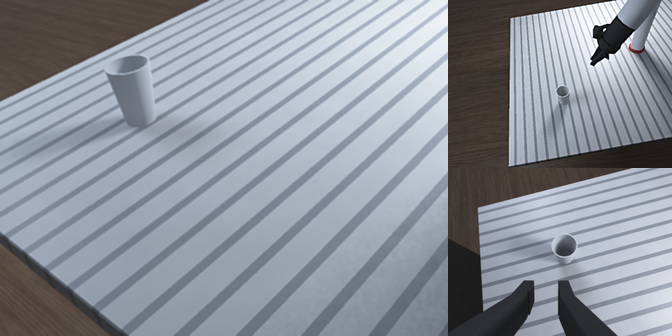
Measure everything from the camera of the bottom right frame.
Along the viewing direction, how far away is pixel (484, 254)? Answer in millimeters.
approx. 455 mm
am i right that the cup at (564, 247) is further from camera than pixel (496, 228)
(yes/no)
no
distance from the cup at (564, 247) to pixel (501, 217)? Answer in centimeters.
approx. 26.6 cm
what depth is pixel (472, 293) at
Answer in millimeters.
approx. 731 mm
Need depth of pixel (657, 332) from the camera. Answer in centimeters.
approx. 34.8 cm
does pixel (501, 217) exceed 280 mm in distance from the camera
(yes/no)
yes
